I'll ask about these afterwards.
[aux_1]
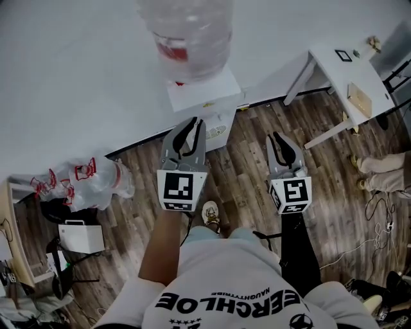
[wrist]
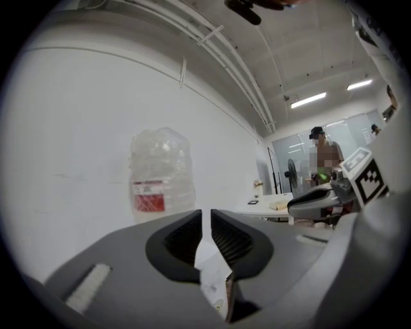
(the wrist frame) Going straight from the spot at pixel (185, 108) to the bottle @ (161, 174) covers 0.698 m.
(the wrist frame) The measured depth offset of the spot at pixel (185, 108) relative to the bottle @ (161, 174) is 0.484 m.
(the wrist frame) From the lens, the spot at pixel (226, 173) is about 0.955 m away.
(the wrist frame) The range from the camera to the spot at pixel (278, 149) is 3.074 m.
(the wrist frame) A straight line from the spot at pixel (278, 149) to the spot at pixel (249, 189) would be 2.882 m long.
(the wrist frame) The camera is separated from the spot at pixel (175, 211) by 0.274 m.
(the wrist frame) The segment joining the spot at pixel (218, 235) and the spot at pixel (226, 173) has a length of 0.901 m.
